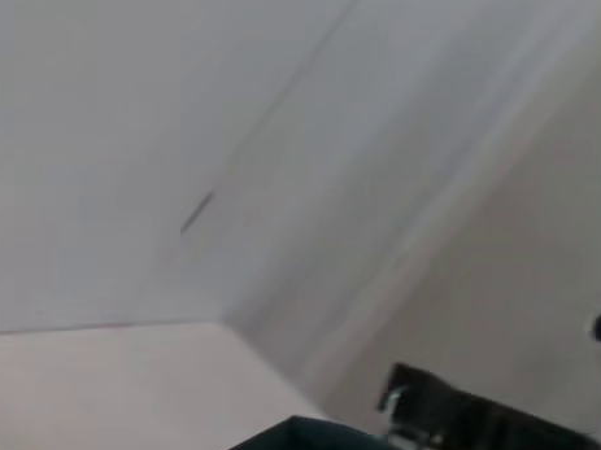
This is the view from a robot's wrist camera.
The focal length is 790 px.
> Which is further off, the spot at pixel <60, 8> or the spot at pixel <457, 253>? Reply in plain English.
Out of the spot at pixel <60, 8> and the spot at pixel <457, 253>, the one further from the camera is the spot at pixel <457, 253>.
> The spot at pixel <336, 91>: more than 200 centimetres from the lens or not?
No
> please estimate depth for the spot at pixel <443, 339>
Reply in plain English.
By my estimate, the spot at pixel <443, 339> is 164.9 centimetres from the camera.
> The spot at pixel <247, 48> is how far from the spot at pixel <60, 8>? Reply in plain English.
The spot at pixel <60, 8> and the spot at pixel <247, 48> are 16.6 centimetres apart.
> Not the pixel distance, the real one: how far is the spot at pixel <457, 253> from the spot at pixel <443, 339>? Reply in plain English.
The vector from the spot at pixel <457, 253> to the spot at pixel <443, 339> has a length of 18.3 centimetres.
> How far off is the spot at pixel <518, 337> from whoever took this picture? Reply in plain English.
In camera coordinates, the spot at pixel <518, 337> has a depth of 161.3 centimetres.
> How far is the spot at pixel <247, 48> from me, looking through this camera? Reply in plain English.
The depth of the spot at pixel <247, 48> is 53.6 centimetres.
